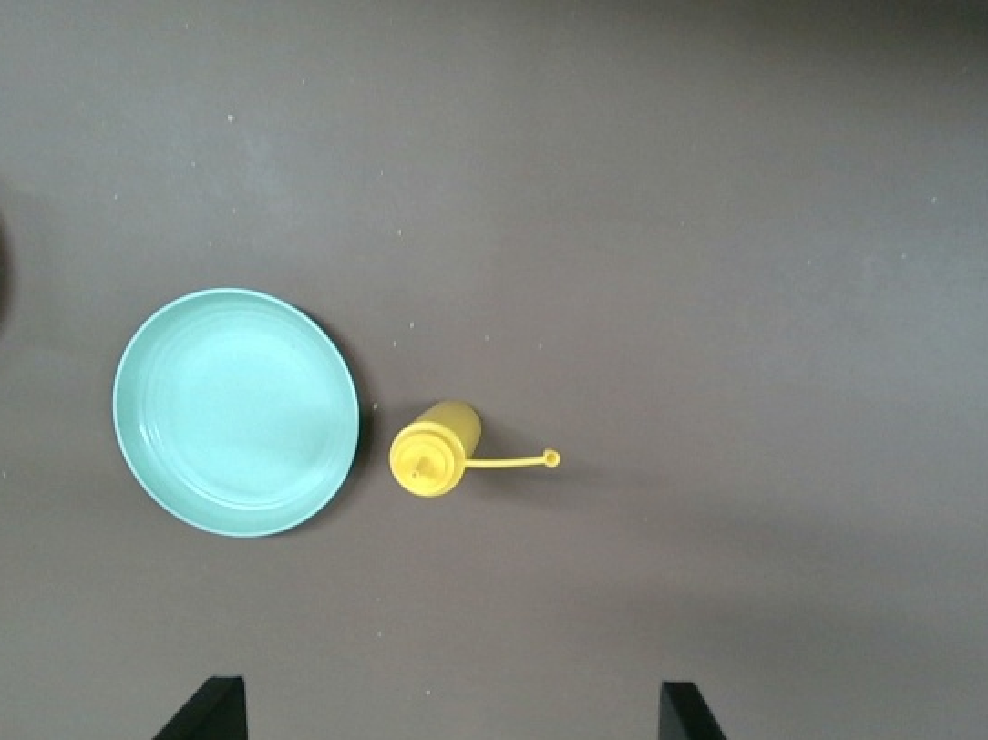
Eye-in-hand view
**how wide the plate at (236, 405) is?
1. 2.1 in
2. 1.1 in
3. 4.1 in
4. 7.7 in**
4

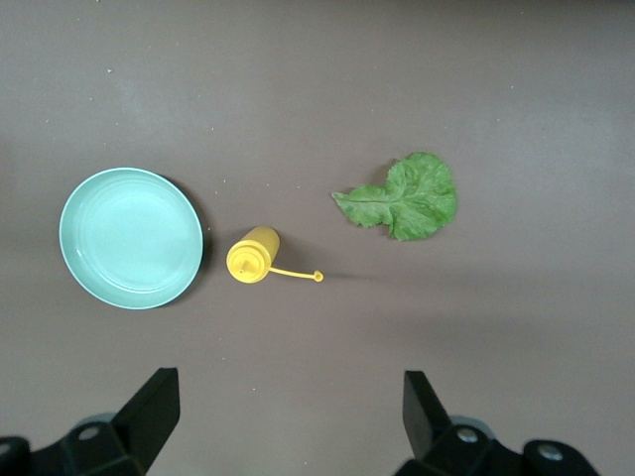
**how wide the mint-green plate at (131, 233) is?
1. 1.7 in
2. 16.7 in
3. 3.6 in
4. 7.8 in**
4

